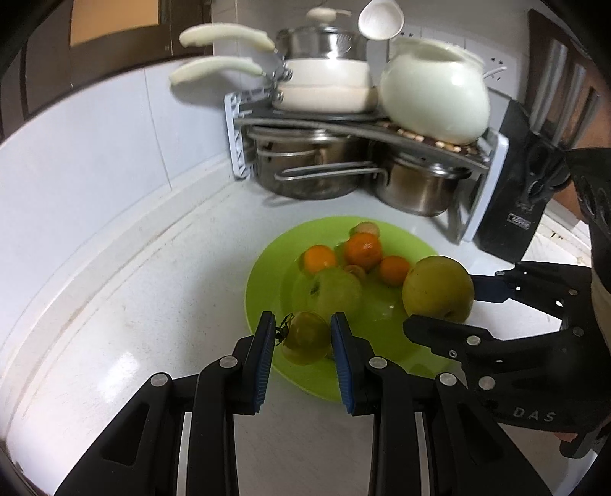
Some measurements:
**Relative to the camera, is pixel (460,347) farther off than pixel (445,184)?**
no

**What depth would a depth sensor at the camera report for pixel (174,339)? Report lengths in m.**
0.195m

**depth from camera for pixel (377,334)
Report lengths in m.**
0.198m

**Compared with pixel (309,200), is pixel (463,121) farther from the camera?**
no

**If you stretched a string from pixel (460,347) straight to pixel (174,339), how long would it be? Report lengths in m.**
0.230m

